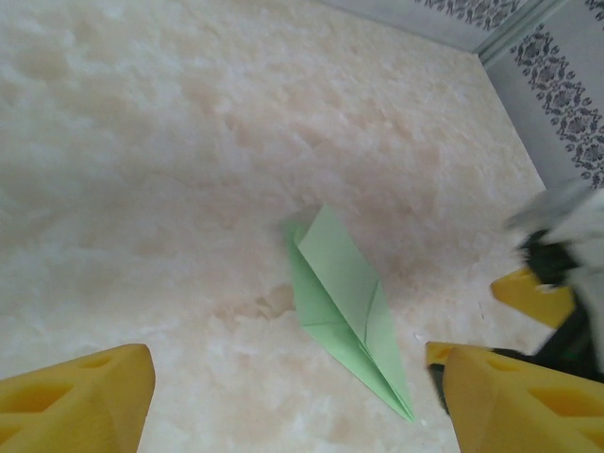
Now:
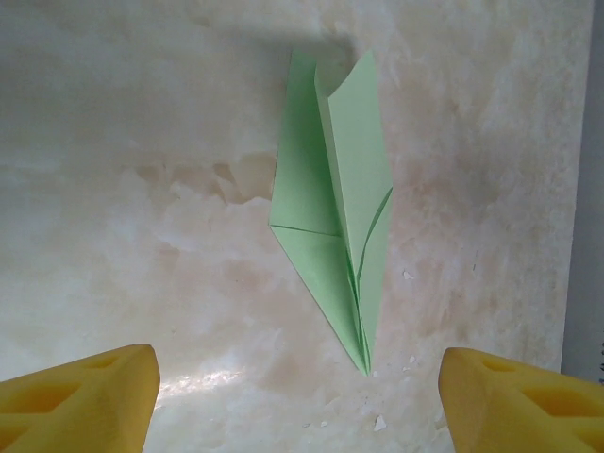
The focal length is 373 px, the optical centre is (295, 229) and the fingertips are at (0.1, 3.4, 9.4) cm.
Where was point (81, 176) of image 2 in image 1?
[189, 325]
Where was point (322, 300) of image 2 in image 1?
[354, 369]
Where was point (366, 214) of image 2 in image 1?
[362, 302]
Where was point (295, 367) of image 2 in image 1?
[350, 423]
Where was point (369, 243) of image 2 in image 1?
[372, 320]
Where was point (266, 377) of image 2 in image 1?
[331, 434]
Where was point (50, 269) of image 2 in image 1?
[184, 379]
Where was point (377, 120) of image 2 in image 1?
[347, 241]
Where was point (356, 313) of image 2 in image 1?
[382, 375]
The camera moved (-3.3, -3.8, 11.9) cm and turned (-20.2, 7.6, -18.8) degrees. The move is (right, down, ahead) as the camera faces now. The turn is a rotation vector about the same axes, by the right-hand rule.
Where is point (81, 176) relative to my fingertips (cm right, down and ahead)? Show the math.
Same point in image 1: (189, 325)
Lens distortion: small
With the camera's turn undone = (189, 325) rotated by (20.2, -7.6, 18.8) degrees = (130, 146)
Parallax in x = 130 - 81 = 49 px
Pixels from centre = 130 - 295 = -165 px
Depth = (focal length × move right - pixels from centre × move ahead) / parallax = (373 × (-3.3) - (-165) × 11.9) / 49 = (-1230.9 - (-1963.5)) / 49 = 732.6 / 49 = 15.0 cm
Right of the camera ≈ -8.8 cm
Down from the camera ≈ -2.1 cm
From the fingertips = (right, down, depth) - fingertips = (-8.8, -2.1, 15.0) - (0.1, 3.4, 9.4) = (-8.9, -5.5, 5.6) cm
Would the fingertips close on that exact spot? no
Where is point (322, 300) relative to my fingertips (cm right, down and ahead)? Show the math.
Same point in image 1: (354, 369)
Lens distortion: small
With the camera's turn undone = (354, 369) rotated by (20.2, -7.6, 18.8) degrees = (278, 236)
Parallax in y = 236 - 300 = -64 px
Pixels from centre = 236 - 229 = 7 px
Depth = (focal length × move down - pixels from centre × move ahead) / parallax = (373 × (-3.8) - 7 × 11.9) / (-64) = (-1417.4 - 83.3) / (-64) = -1500.7 / (-64) = 23.4 cm
Right of the camera = (x - centre x) × depth / focal length = (322 - 295) × 23.4 / 373 = 1.7 cm
Down from the camera = (y - centre y) × depth / focal length = (300 - 229) × 23.4 / 373 = 4.5 cm
From the fingertips = (right, down, depth) - fingertips = (1.7, 4.5, 23.4) - (0.1, 3.4, 9.4) = (1.6, 1.1, 14.0) cm
Would the fingertips close on that exact spot? no
